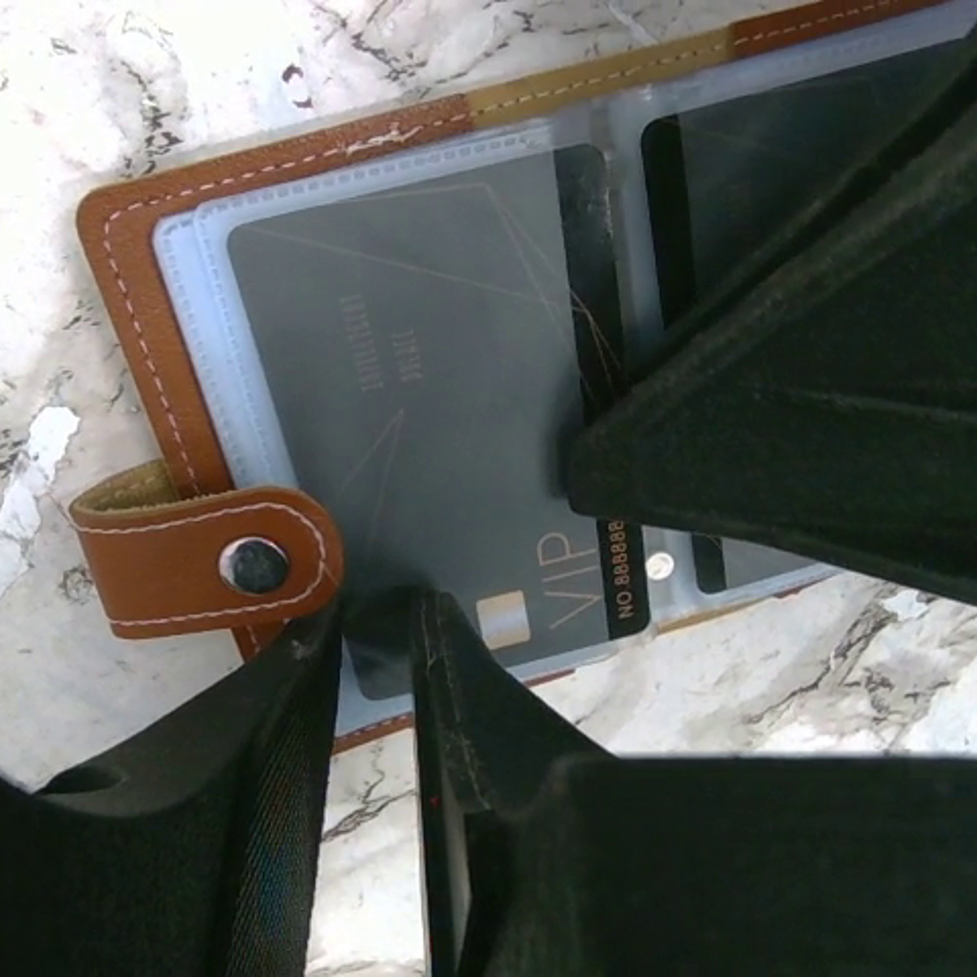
Q: In this wrist-camera shot, is the wallet to the right or the left of the card holder located at (165, 520)?
A: right
Q: In the wrist camera image, which vertical direction is the wallet from the card holder located at (165, 520)? Reply with down or up.
A: up
Q: If we drive the gripper forward 2 inches, do the fingertips go past the point where they'd be even with the wallet?
A: yes
